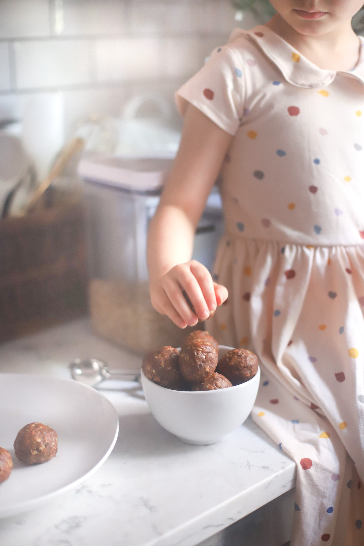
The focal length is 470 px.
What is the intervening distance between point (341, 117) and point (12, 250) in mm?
466

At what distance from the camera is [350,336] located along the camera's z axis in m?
0.52

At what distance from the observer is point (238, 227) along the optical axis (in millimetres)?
603

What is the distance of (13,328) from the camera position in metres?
0.72

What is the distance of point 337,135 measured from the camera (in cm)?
53

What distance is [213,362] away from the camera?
0.43m

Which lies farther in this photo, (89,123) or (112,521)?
(89,123)

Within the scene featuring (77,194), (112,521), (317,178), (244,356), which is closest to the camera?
(112,521)

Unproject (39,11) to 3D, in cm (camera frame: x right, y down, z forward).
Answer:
(-22, -41, 73)

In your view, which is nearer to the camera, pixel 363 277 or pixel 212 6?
pixel 363 277

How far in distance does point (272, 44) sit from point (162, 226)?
0.24m

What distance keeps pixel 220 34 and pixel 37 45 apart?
319mm

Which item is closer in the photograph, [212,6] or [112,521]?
[112,521]

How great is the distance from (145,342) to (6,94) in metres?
0.44

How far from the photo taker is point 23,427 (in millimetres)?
420

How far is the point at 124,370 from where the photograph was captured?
2.00 feet

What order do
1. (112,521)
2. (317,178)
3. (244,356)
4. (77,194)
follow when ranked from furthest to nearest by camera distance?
(77,194) > (317,178) > (244,356) > (112,521)

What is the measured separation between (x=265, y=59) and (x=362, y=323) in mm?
322

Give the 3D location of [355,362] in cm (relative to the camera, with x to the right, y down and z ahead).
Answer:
(18, 10, 50)

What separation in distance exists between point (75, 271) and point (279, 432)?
1.44ft

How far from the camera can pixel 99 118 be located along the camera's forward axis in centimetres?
81

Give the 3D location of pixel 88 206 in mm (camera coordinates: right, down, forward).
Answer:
(-142, -101, 716)

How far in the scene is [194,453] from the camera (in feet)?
1.49
